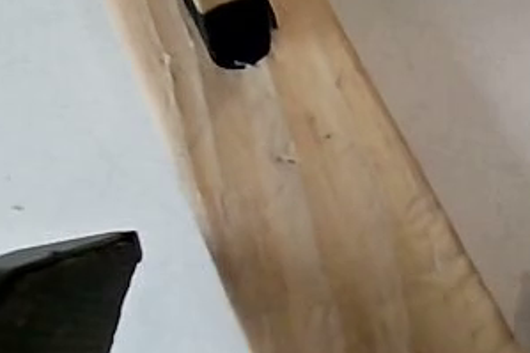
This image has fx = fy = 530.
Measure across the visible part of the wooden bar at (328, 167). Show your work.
True size: about 4.1 cm
Edges: (204, 234), (396, 131)
Apparent size = sqrt((396 - 204)^2 + (234 - 131)^2) = 218 px
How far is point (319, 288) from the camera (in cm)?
9.0
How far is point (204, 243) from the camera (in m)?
0.10
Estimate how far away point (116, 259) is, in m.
0.09
